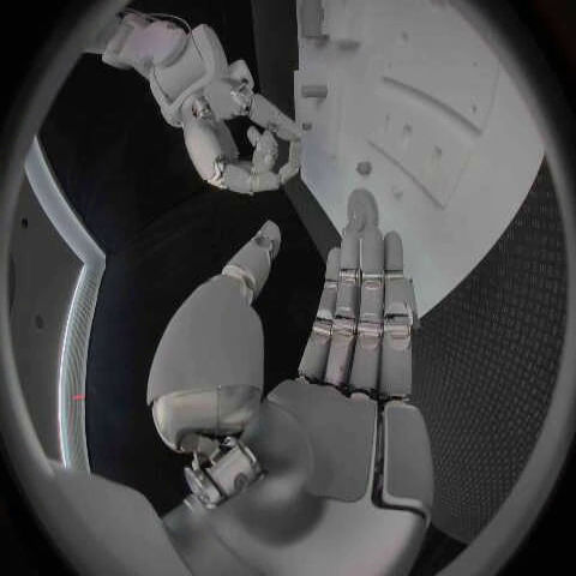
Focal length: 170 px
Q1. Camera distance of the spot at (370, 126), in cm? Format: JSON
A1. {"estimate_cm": 14.9}

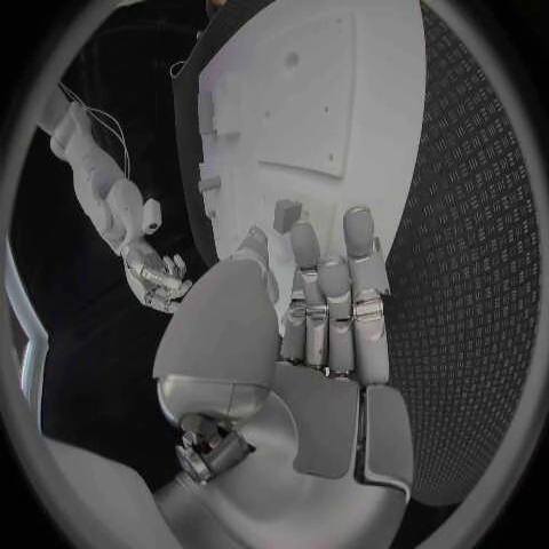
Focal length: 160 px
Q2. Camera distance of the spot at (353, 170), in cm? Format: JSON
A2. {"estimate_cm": 9.9}

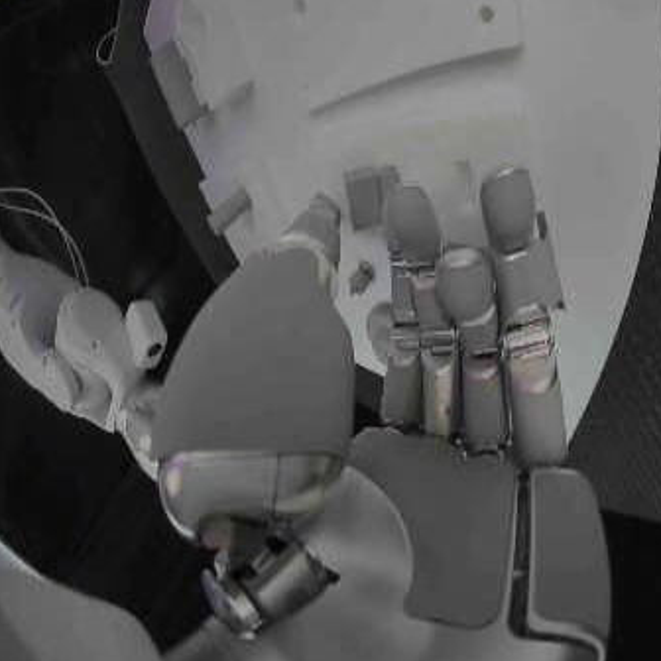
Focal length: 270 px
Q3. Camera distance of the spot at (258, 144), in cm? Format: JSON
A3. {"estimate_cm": 18.3}

